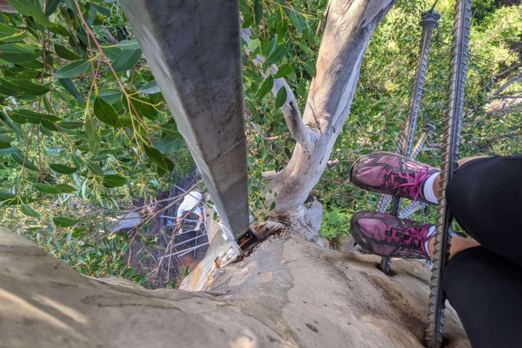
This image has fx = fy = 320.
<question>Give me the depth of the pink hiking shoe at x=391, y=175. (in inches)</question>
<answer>Approx. 34.6in.</answer>
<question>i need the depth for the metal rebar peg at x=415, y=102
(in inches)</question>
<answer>Approx. 36.0in.</answer>
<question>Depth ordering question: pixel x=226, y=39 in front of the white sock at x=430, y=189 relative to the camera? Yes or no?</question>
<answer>Yes.</answer>
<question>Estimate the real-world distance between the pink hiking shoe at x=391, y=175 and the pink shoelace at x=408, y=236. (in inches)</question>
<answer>Approx. 6.4in.</answer>
